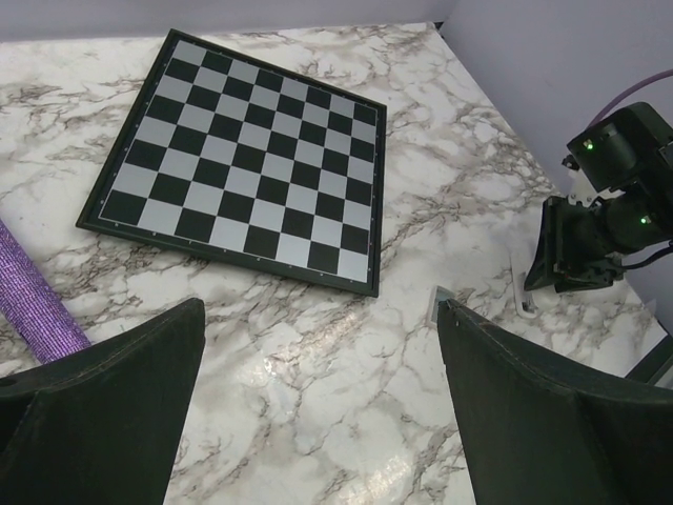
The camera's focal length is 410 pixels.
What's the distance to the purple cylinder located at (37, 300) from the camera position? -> Roughly 0.339 meters from the viewpoint.
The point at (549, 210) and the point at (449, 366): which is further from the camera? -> The point at (549, 210) is farther.
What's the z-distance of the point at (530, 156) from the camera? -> Looks like 0.732 meters.
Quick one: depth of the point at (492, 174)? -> It's 0.671 meters away.
